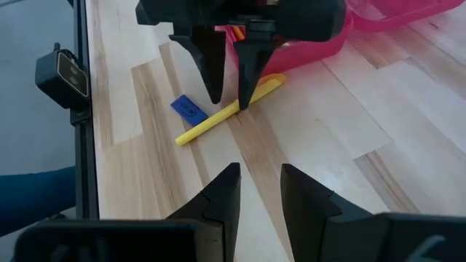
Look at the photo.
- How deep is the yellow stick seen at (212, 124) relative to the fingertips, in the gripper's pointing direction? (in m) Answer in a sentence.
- Projected onto the approach axis, the distance from the fingertips to the yellow stick seen at (212, 124) comes to 0.136m.
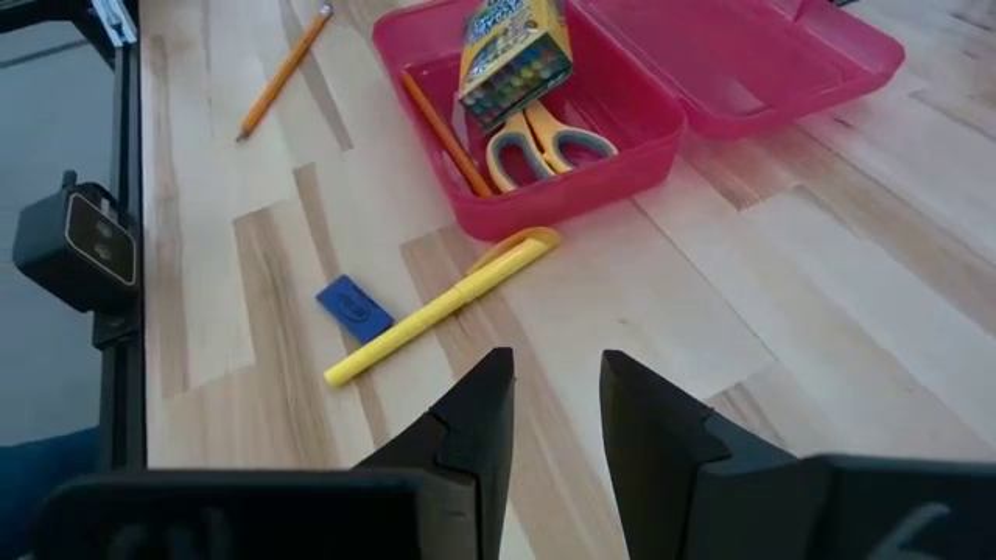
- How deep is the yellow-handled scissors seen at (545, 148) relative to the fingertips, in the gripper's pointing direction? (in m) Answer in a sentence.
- Projected onto the approach axis, the distance from the fingertips to the yellow-handled scissors seen at (545, 148) comes to 0.220m.
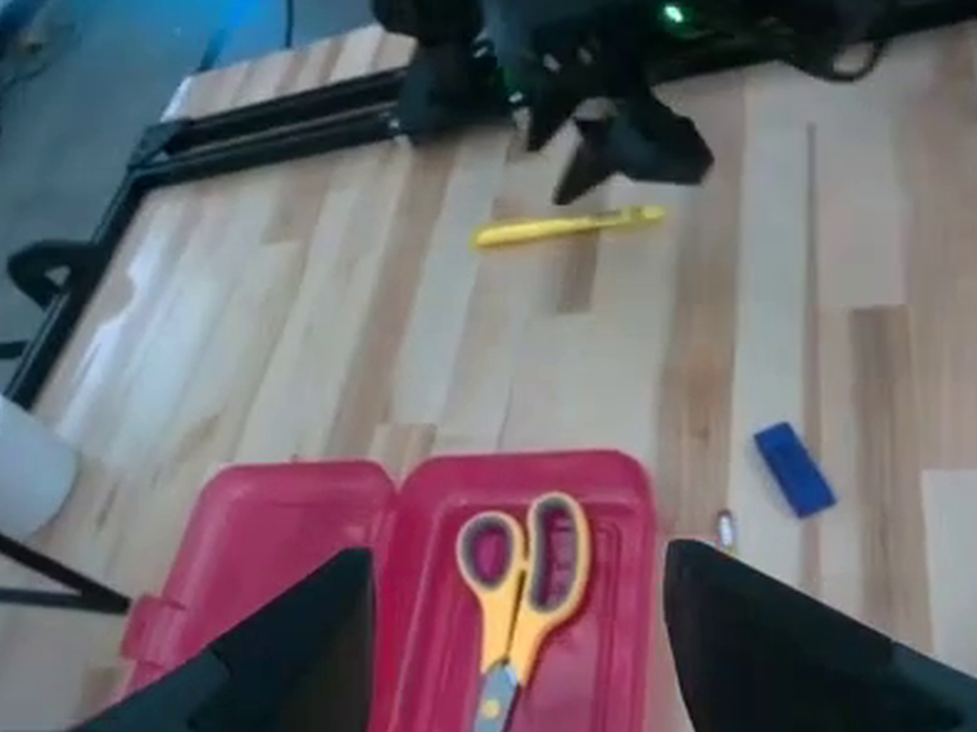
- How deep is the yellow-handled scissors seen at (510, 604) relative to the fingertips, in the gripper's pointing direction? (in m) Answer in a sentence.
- Projected onto the approach axis, the distance from the fingertips to the yellow-handled scissors seen at (510, 604) comes to 0.263m.
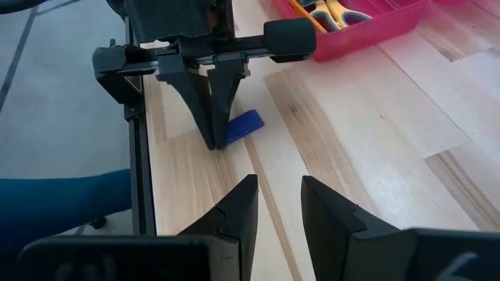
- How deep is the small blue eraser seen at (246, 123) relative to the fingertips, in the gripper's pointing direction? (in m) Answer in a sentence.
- Projected onto the approach axis, the distance from the fingertips to the small blue eraser seen at (246, 123) comes to 0.151m.
